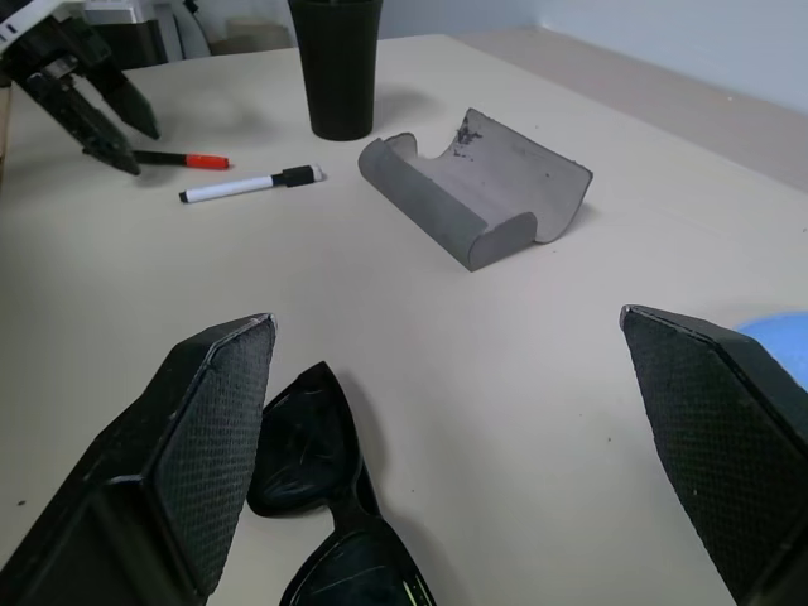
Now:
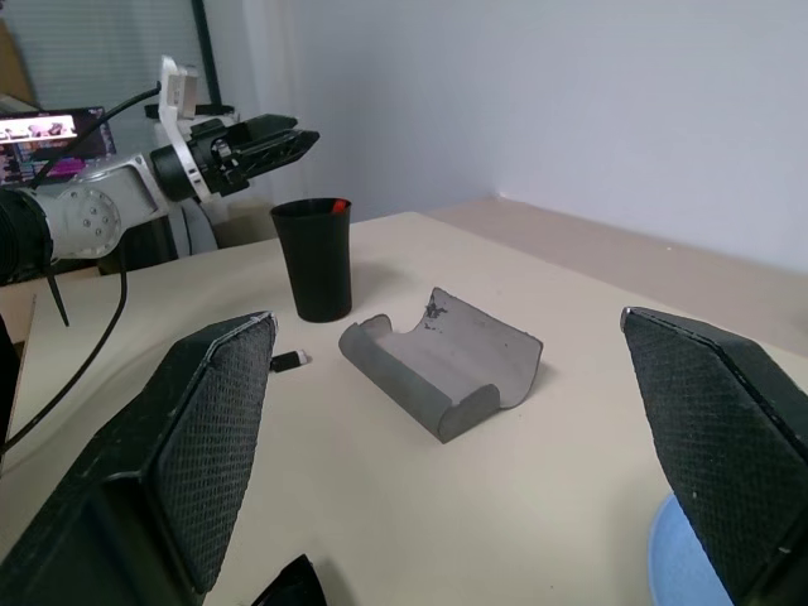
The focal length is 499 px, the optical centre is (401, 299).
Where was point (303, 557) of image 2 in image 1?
[323, 364]
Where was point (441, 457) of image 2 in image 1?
[469, 283]
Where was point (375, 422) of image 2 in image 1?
[397, 244]
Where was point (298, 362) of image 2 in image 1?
[312, 179]
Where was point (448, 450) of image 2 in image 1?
[477, 277]
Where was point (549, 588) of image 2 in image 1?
[579, 416]
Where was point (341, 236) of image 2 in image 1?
[369, 33]
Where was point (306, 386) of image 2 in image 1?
[320, 204]
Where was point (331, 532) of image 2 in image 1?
[349, 346]
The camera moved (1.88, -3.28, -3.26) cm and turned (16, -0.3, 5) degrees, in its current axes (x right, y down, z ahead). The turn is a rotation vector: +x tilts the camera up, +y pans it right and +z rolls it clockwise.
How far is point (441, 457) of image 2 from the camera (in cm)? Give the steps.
Same point in image 1: (469, 283)
Lens distortion: small
With the camera's turn undone = (469, 283) rotated by (-16, 0.3, -5) degrees = (478, 418)
Shift in y = 418 − 457 = -39 px
Pixels from centre = 418 − 299 = 119 px
Depth = (focal length × move down − pixels from centre × move ahead) ÷ shift = (499 × (-3.28) − 119 × (-3.26)) ÷ (-39) = (-1636.72 − (-387.94)) ÷ (-39) = -1248.78 ÷ (-39) = 32.0 cm
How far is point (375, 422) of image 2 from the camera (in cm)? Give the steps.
Same point in image 1: (397, 244)
Lens distortion: small
With the camera's turn undone = (397, 244) rotated by (-16, 0.3, -5) degrees = (401, 385)
Shift in y = 385 − 422 = -37 px
Pixels from centre = 385 − 299 = 86 px
Depth = (focal length × move down − pixels from centre × move ahead) ÷ shift = (499 × (-3.28) − 86 × (-3.26)) ÷ (-37) = (-1636.72 − (-280.36)) ÷ (-37) = -1356.36 ÷ (-37) = 36.7 cm
